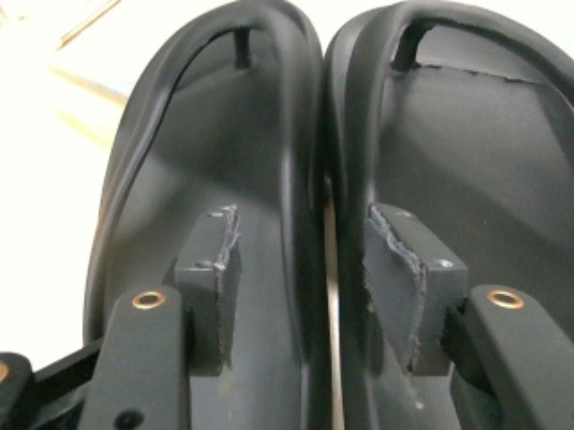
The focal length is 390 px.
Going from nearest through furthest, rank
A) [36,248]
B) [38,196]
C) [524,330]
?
[524,330], [36,248], [38,196]

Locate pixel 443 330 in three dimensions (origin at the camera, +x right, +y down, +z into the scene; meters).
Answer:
(0.029, 0.022, 0.074)

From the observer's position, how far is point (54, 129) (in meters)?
0.27

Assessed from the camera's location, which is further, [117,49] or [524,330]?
[117,49]

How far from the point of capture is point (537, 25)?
0.24 metres

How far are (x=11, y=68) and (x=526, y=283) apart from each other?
39.0 centimetres

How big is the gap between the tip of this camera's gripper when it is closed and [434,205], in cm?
7.7

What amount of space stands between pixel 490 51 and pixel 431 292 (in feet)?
0.56

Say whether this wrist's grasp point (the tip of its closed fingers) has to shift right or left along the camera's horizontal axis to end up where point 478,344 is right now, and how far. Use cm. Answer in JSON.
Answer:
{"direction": "right", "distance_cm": 2.6}

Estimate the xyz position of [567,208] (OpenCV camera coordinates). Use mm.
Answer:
(115, -3, 163)

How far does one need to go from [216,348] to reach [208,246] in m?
0.02

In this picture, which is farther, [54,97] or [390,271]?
[54,97]

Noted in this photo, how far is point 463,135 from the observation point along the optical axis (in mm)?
180

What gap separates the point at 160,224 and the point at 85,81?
0.19m

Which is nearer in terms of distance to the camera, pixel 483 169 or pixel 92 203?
pixel 483 169

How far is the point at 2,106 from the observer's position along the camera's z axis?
0.950ft

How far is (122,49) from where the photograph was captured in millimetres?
297

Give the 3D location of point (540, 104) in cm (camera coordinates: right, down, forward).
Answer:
(11.9, -5.2, 18.6)

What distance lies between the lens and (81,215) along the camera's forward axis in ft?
0.72

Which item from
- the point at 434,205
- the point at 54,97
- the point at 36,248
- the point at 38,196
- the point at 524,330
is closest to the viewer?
the point at 524,330

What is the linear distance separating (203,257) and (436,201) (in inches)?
4.64

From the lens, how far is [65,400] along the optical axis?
2.35 inches

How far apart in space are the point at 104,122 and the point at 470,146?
225mm

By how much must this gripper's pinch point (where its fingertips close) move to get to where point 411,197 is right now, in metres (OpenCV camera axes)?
(0.047, -0.016, 0.051)

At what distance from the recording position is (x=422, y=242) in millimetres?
82

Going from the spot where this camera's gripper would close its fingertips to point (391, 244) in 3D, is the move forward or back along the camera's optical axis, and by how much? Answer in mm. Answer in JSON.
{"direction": "back", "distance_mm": 27}

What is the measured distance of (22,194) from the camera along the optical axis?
0.24m
